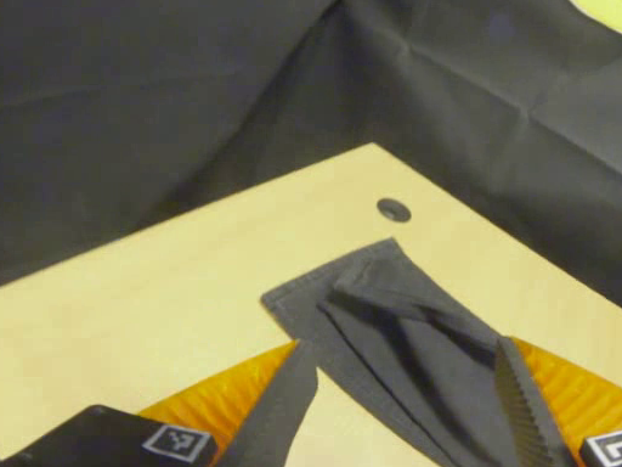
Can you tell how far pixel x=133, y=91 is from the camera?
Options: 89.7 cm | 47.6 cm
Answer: 89.7 cm
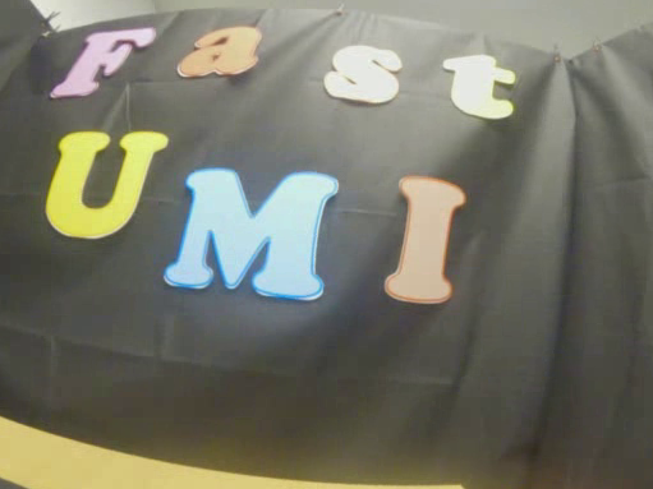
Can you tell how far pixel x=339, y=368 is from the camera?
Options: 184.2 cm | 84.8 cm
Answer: 84.8 cm
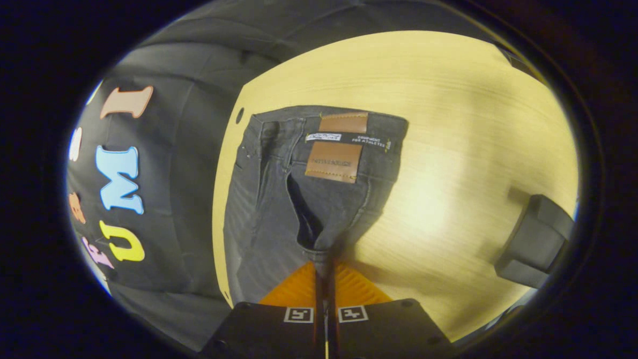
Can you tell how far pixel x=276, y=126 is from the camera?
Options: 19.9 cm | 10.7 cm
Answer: 19.9 cm
